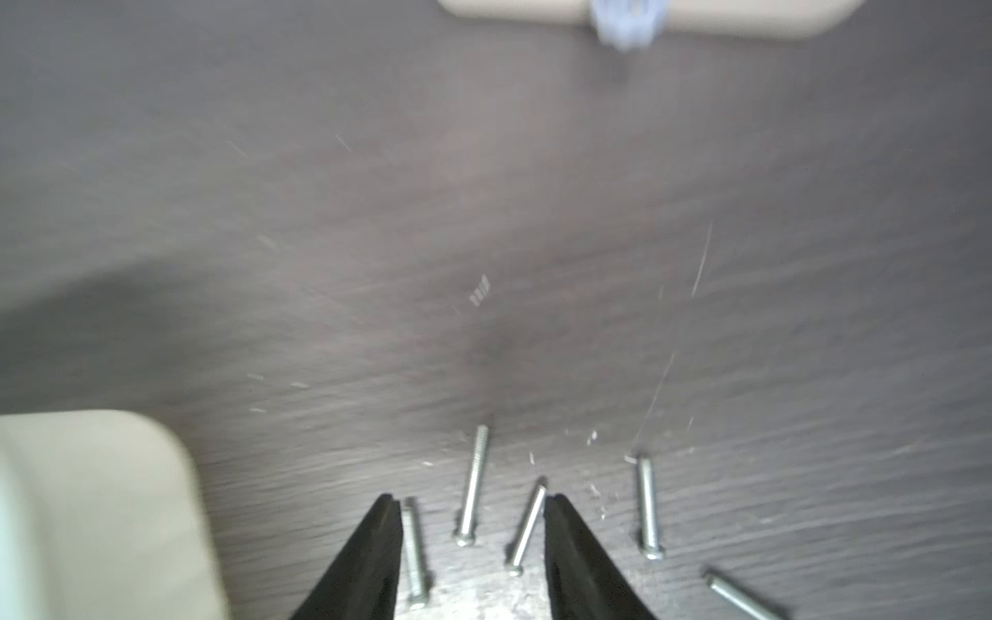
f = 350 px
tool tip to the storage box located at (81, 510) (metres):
0.191
